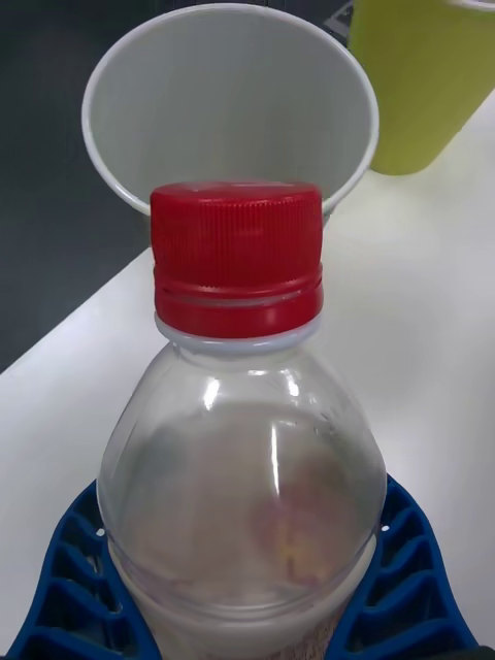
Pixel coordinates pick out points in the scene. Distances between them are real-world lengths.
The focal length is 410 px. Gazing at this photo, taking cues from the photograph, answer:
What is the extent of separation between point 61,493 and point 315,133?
424 millimetres

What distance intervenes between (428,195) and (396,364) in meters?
0.245

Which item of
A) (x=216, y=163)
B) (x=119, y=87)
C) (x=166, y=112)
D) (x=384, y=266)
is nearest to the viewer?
(x=119, y=87)

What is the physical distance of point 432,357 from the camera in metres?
0.473

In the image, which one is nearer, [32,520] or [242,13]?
[242,13]

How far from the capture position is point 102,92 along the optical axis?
29.1 cm

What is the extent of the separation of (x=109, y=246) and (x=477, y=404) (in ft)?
1.541

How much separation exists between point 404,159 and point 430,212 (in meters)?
0.078

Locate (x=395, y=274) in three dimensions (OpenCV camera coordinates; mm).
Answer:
(187, -71, 505)

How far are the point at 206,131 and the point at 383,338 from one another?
0.980 feet

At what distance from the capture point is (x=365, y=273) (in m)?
0.504

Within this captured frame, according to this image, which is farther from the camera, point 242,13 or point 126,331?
point 126,331

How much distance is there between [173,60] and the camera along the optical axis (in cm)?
33.2

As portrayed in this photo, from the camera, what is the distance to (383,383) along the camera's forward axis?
0.461 metres

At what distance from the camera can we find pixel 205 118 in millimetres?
389

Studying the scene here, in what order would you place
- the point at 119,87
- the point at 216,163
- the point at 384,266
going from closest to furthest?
the point at 119,87 → the point at 216,163 → the point at 384,266

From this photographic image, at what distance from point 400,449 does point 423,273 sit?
8.60 inches

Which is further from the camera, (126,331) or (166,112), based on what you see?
(126,331)

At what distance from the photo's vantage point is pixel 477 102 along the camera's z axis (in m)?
0.448

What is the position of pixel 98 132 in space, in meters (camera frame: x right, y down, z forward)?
(-0.105, -0.142, 0.287)

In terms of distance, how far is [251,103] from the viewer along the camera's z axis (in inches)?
14.89

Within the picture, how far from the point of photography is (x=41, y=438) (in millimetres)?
421

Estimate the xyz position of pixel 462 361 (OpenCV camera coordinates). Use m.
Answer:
(0.254, 0.034, 0.473)
